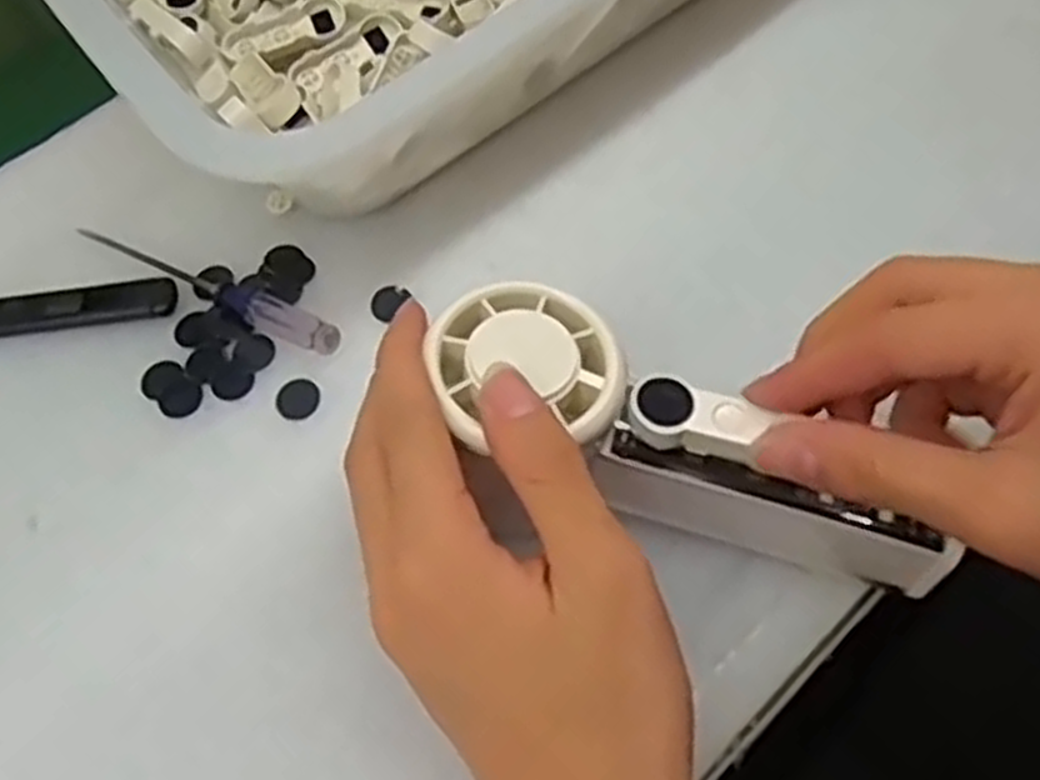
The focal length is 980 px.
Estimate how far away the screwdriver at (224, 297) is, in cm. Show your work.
Edge pixels: (89, 230), (321, 355)
True span across the view ≈ 9.7 cm
Span in the image = √((321 − 89)² + (355 − 230)²) = 264 px
Distance = focal length × true span / span in the image = 980 × 9.7 / 264 = 36.0 cm
